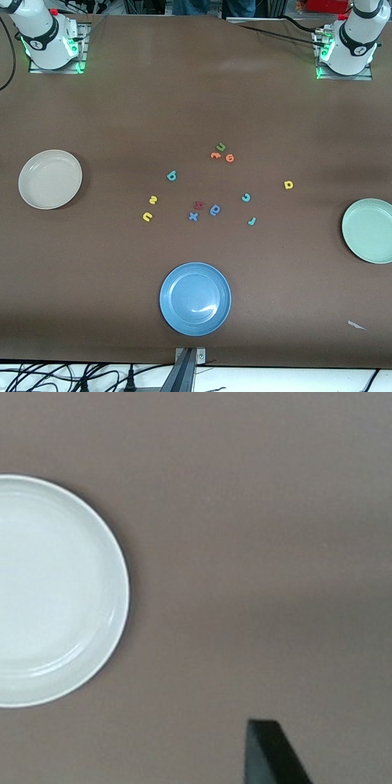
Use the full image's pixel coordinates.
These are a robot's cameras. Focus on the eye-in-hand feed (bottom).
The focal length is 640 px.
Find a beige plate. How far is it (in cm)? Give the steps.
Position in the image: (8, 591)
Edge pixels: (8, 475), (8, 707)
Size in pixels = 707 - 475 = 232 px
True size ≈ 20.1 cm
Distance = focal length * true size / size in pixels = 640 * 20.1 / 232 = 55.4 cm
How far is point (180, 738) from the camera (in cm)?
56.7
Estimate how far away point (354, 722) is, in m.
0.565
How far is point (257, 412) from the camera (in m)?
0.525
